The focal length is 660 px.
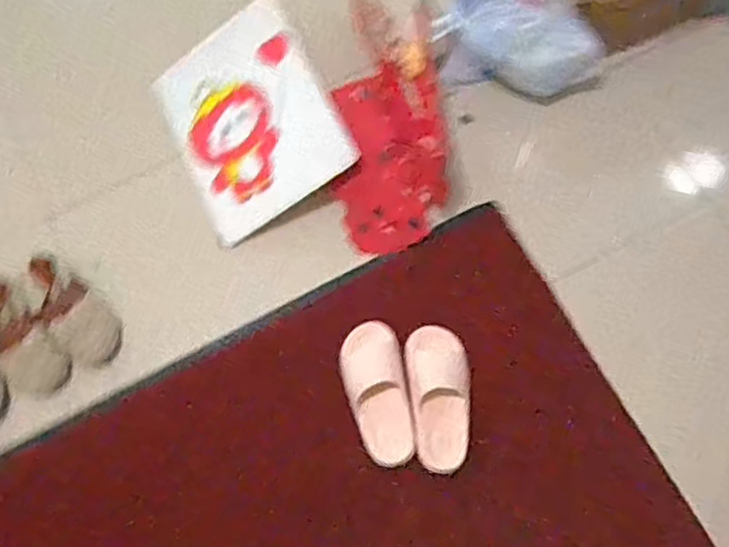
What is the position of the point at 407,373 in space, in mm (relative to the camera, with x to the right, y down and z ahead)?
(76, 176, 1172)

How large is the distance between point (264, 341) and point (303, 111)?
441 mm

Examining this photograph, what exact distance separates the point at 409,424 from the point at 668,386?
626 mm

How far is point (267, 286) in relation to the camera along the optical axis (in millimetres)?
1274

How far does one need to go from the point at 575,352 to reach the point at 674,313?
0.321 metres

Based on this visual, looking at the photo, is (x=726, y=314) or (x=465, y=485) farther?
(x=726, y=314)

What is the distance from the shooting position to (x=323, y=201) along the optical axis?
126.8 cm

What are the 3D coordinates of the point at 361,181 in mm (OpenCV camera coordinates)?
(-5, -174, 1251)

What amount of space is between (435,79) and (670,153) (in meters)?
0.514

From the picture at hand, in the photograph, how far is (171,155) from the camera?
130.3 centimetres

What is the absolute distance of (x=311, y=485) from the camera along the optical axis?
118.4cm

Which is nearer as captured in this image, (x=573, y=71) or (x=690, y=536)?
(x=690, y=536)

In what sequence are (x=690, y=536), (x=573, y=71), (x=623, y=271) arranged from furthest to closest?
1. (x=623, y=271)
2. (x=573, y=71)
3. (x=690, y=536)

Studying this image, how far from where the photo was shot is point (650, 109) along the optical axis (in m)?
1.363

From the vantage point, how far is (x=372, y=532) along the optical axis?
1.135m

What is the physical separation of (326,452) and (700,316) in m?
0.822

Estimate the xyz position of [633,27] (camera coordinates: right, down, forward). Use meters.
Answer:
(0.500, -0.458, 1.242)

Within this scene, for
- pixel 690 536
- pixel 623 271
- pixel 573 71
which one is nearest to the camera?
pixel 690 536

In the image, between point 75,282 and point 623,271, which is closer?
point 75,282

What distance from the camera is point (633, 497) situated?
117.3 cm

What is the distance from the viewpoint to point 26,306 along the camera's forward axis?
1.187 metres

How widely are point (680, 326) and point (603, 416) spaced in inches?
13.73

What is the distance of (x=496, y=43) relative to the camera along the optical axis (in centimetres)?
128.5
